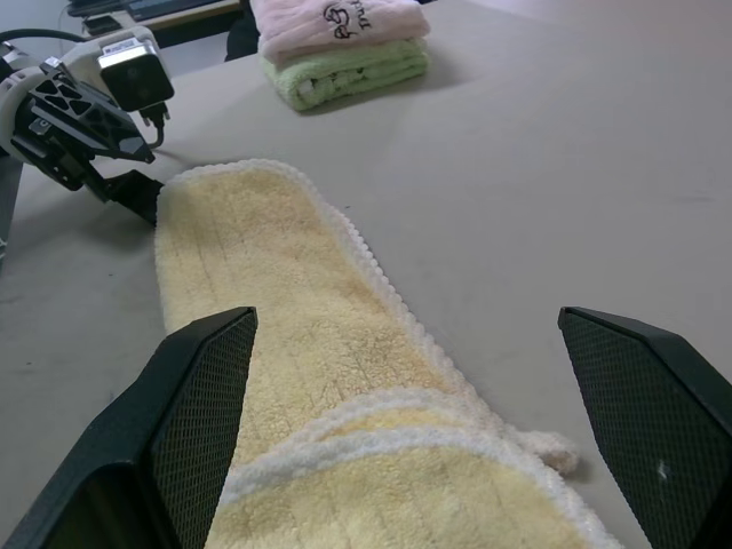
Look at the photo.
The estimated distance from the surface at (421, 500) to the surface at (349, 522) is 25 millimetres.
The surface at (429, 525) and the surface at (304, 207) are 212 millimetres apart.
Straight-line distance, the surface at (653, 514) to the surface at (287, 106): 471 millimetres.
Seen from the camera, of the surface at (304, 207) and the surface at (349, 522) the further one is the surface at (304, 207).
